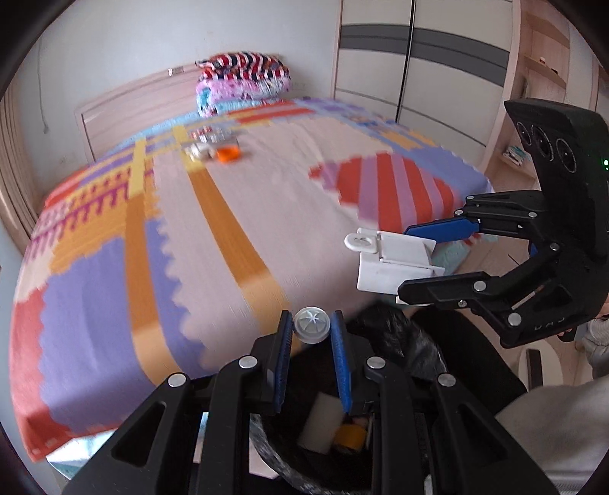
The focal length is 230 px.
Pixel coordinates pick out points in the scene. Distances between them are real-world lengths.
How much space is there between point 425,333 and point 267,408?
0.830 ft

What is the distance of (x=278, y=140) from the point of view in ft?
1.06

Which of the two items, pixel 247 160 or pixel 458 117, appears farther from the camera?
pixel 458 117

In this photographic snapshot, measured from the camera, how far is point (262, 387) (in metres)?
0.07

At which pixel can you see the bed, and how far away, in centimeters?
(236,236), 18.9 centimeters

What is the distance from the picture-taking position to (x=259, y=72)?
4.001ft

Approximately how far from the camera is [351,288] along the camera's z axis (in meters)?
0.19

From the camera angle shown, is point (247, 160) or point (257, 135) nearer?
point (247, 160)

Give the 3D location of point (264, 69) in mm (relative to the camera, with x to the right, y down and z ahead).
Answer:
(-333, -1363, 1228)

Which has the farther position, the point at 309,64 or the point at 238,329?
the point at 309,64

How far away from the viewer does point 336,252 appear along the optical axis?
0.608ft

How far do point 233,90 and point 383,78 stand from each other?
1.28m

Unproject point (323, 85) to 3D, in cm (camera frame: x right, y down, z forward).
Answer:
(12.7, -180.4, 190.7)

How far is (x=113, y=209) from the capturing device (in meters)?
0.21

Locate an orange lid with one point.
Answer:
[227,154]

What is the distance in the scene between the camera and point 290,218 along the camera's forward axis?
20.7 centimetres

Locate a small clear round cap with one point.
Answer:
[311, 326]

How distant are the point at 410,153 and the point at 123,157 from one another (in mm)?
530

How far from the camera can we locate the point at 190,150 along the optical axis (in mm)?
300

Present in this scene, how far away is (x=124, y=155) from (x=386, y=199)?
0.47 m
